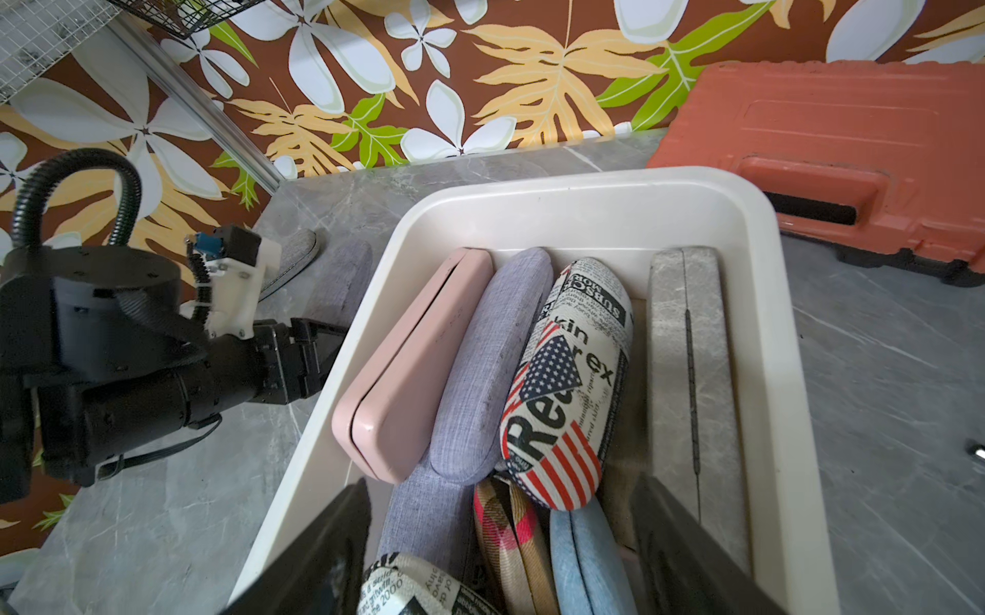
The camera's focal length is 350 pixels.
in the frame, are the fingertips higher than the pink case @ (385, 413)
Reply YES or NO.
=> NO
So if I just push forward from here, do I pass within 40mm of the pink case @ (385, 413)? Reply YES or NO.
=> NO
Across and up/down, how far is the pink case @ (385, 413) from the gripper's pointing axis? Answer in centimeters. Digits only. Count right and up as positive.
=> (-5.7, -4.0)
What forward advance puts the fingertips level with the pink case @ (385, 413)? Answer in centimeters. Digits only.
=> 7.6
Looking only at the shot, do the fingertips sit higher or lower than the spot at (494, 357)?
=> lower
